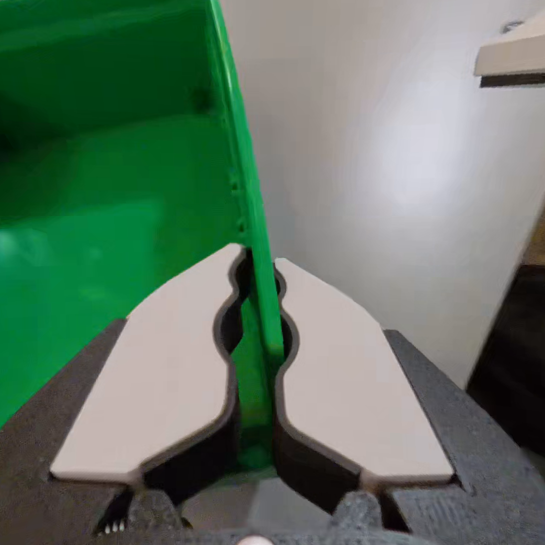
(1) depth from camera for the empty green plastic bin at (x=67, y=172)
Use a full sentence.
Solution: Measured from the camera, the empty green plastic bin at (x=67, y=172) is 291 mm away.
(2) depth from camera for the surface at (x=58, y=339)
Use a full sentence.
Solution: Measured from the camera, the surface at (x=58, y=339) is 213 mm away.
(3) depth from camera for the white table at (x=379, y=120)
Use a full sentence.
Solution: Measured from the camera, the white table at (x=379, y=120) is 308 mm away.
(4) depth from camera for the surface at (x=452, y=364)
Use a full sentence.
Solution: Measured from the camera, the surface at (x=452, y=364) is 196 mm away.
